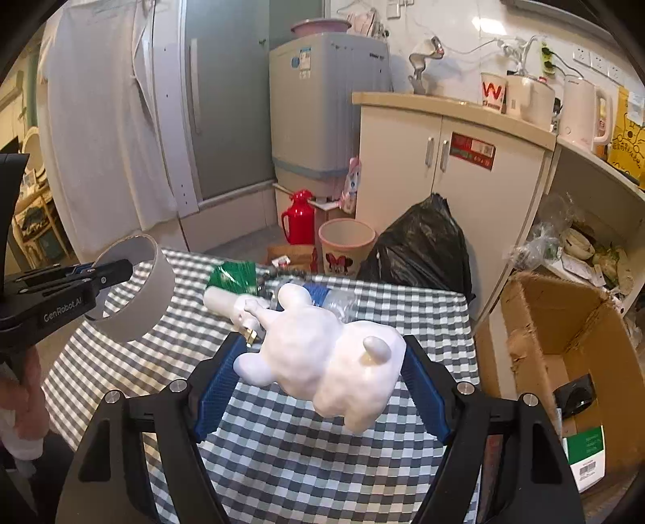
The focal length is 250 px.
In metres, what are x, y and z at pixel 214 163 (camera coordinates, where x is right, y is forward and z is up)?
(-0.562, 1.122, 0.558)

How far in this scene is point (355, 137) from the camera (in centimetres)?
95.9

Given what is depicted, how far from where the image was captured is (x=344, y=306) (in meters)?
0.258

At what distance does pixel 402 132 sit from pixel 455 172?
0.234m

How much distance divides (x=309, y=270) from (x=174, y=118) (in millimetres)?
955

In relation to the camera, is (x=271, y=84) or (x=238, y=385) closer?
(x=238, y=385)

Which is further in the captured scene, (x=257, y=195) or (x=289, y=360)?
(x=257, y=195)

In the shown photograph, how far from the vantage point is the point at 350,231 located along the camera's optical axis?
1.087 metres

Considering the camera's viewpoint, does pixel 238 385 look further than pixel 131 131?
No

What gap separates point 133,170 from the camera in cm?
78.4

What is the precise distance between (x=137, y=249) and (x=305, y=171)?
1000mm

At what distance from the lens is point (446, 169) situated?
66.7 centimetres

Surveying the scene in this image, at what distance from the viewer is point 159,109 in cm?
76.7

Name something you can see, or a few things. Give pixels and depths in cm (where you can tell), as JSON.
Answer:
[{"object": "open cardboard box", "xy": [572, 343]}, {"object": "green packet", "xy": [231, 276], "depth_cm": 33.6}, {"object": "bead bracelet", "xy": [281, 272]}, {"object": "white cylinder", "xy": [224, 300], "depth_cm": 29.1}, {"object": "plastic bottle", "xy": [341, 300], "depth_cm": 26.0}, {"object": "white animal figurine", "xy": [322, 358], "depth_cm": 9.3}]

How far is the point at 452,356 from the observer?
0.246 m

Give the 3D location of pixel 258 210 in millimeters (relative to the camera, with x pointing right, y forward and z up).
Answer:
(-382, 1420, 358)

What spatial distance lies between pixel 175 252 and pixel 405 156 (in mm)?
758

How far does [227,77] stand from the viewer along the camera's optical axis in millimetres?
886
